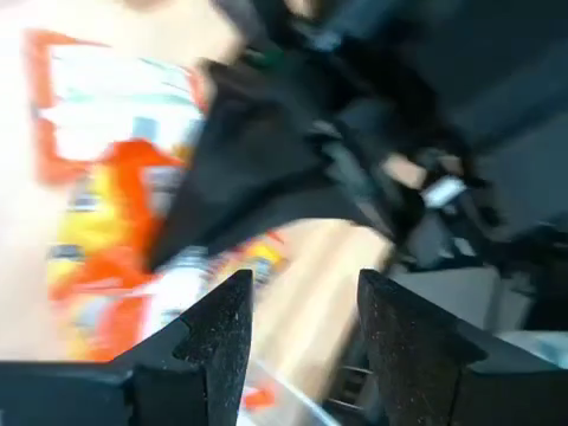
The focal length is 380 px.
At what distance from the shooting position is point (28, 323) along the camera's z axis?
272mm

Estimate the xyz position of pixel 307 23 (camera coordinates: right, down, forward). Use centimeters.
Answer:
(0.7, -5.6, 11.3)

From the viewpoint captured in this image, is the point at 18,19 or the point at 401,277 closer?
the point at 18,19

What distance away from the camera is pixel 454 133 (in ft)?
0.35

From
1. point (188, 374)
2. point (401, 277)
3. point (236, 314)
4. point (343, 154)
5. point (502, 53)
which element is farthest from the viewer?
point (401, 277)

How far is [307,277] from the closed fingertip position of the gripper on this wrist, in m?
0.35

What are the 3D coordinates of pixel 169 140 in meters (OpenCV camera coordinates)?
(-0.113, -0.072, 0.373)

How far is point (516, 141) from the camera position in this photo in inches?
3.91

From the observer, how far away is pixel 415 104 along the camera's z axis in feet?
0.39

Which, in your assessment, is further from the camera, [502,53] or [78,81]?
[78,81]

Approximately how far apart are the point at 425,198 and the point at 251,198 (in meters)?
0.07

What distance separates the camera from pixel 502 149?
101mm

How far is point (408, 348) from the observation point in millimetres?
75

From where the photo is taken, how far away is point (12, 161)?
11.33 inches

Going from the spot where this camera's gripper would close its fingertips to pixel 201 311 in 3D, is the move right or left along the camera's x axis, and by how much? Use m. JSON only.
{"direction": "left", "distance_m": 0.022}

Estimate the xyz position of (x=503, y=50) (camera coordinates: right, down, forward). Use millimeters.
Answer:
(55, -41, 97)

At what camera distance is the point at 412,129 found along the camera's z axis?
0.412ft

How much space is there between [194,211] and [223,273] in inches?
8.77

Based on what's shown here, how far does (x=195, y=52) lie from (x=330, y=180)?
35.8cm

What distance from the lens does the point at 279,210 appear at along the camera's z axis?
0.449 ft

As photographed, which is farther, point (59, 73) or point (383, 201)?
point (59, 73)

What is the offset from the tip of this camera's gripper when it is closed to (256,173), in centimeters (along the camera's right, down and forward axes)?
(-1.5, -3.4, 2.0)

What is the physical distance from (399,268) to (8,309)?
1.571ft

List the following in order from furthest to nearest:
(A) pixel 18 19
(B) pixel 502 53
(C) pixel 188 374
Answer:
(A) pixel 18 19 > (B) pixel 502 53 > (C) pixel 188 374

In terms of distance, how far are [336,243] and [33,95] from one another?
0.36m

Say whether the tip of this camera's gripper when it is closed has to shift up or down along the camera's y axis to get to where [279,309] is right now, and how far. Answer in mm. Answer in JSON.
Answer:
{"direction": "down", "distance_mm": 86}

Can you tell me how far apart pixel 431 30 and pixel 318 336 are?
0.39 m
